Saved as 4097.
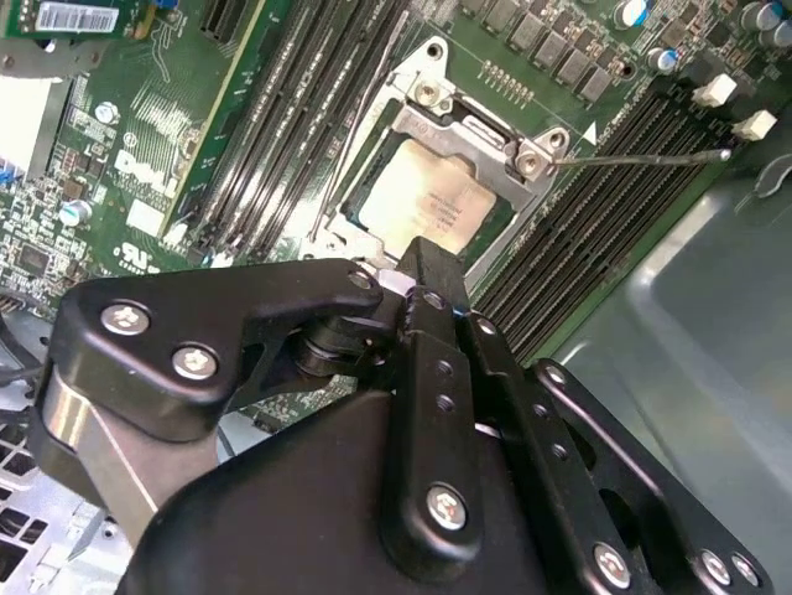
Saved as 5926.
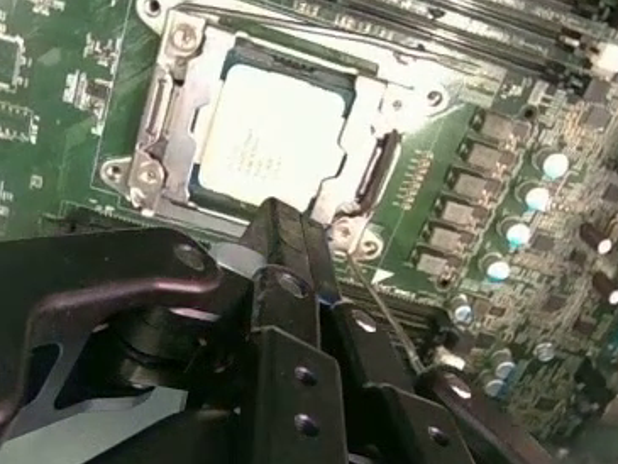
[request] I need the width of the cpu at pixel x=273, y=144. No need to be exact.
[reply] 5 cm
